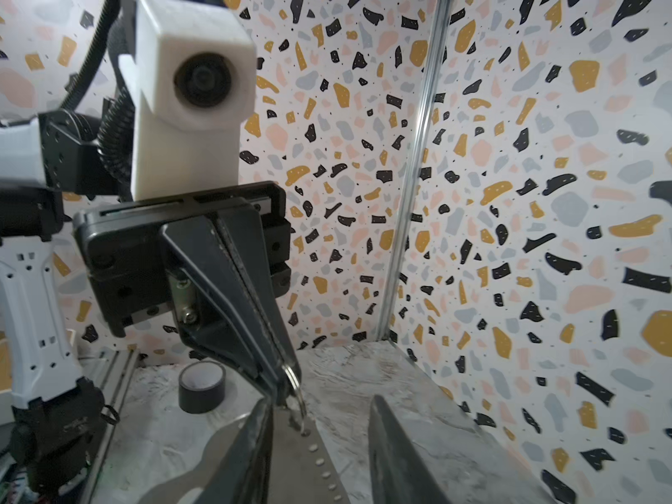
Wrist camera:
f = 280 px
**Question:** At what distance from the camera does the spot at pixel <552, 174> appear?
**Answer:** About 22.5 inches

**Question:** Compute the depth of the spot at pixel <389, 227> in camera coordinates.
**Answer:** About 36.2 inches

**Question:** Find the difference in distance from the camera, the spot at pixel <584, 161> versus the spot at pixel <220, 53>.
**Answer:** About 17.3 inches

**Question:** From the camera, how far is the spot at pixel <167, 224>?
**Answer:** About 4.5 inches

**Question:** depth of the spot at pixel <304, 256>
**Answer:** About 32.6 inches

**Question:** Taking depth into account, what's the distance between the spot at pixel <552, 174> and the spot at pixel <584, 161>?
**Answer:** About 2.0 inches

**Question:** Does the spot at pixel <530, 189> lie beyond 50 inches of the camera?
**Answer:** Nope

